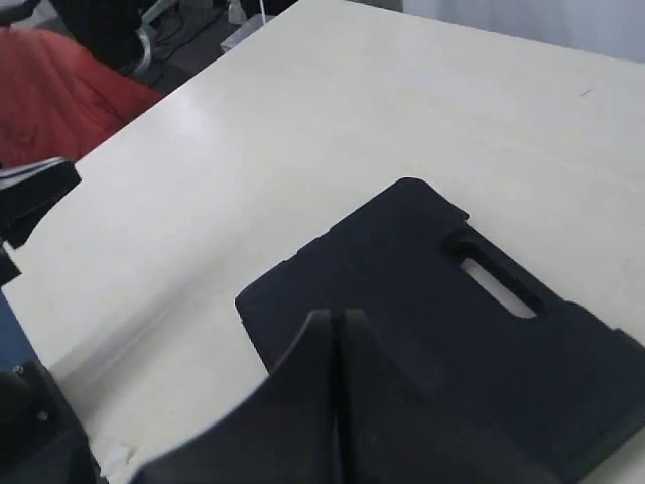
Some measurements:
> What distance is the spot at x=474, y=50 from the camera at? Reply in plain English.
71.9cm or so.
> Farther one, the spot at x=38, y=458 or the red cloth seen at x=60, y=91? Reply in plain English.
The red cloth seen at x=60, y=91 is farther.
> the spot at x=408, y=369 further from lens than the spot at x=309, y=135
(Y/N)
N
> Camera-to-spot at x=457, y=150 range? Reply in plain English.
Estimated at 59.3cm.
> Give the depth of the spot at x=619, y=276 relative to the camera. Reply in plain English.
Roughly 43.2cm from the viewpoint.
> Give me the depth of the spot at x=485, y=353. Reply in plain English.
The spot at x=485, y=353 sits about 38.0cm away.
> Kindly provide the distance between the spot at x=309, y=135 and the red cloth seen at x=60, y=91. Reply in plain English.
Somewhere around 87.5cm.
